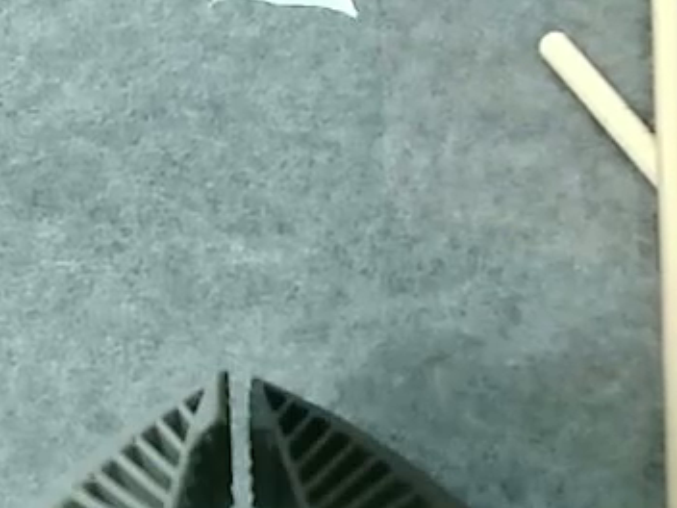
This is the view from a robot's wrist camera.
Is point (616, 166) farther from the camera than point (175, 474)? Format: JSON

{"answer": true}

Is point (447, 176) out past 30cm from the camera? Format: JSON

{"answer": false}

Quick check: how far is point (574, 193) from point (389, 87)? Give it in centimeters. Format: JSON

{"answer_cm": 4}

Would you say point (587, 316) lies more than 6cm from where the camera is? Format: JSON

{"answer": true}

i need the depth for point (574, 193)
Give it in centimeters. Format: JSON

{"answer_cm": 15}

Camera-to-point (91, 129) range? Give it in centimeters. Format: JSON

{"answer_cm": 16}

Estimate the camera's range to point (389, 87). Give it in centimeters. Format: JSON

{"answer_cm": 15}

